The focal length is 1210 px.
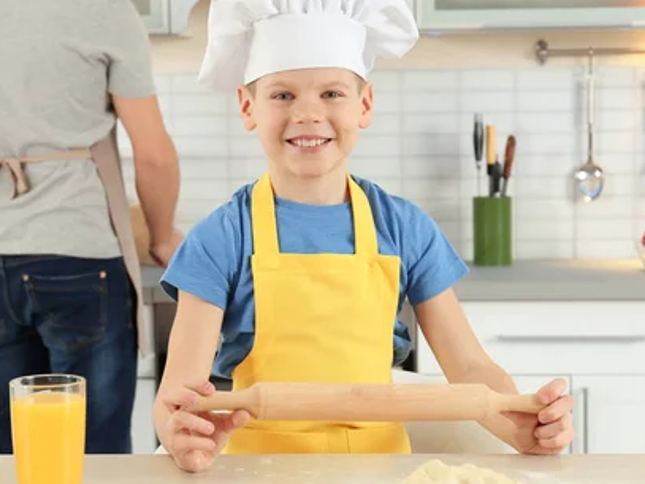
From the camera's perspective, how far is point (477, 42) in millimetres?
3072

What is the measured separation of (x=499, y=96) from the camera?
3.08 metres

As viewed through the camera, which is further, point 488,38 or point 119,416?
point 488,38

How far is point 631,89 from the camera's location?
10.0 ft

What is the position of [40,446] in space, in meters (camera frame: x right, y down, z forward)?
(-0.24, 0.18, 1.04)

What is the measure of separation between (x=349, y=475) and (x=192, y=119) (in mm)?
1999

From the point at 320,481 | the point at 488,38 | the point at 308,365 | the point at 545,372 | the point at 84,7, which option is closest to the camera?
the point at 320,481

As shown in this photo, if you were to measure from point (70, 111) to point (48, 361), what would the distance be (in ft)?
1.60

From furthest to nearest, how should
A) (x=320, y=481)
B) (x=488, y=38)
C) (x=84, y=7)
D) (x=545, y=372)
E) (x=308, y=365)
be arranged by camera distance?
(x=488, y=38)
(x=545, y=372)
(x=84, y=7)
(x=308, y=365)
(x=320, y=481)

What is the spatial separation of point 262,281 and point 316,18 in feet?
1.08

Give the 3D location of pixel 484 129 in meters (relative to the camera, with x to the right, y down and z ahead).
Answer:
(0.41, -0.29, 3.06)

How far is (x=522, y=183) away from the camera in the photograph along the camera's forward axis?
3.10 metres

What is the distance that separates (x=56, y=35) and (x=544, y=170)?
1423 mm

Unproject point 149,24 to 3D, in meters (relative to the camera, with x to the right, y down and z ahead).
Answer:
(-0.40, -0.50, 2.77)

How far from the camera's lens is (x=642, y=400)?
103 inches

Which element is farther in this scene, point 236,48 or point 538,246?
point 538,246

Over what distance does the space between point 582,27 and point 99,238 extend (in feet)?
4.15

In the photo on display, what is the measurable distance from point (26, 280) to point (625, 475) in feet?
4.29

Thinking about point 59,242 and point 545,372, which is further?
point 545,372

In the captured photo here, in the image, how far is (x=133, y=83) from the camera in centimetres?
219

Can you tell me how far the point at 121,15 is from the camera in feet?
7.14

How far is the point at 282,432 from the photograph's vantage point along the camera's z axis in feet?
4.71

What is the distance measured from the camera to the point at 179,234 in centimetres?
254
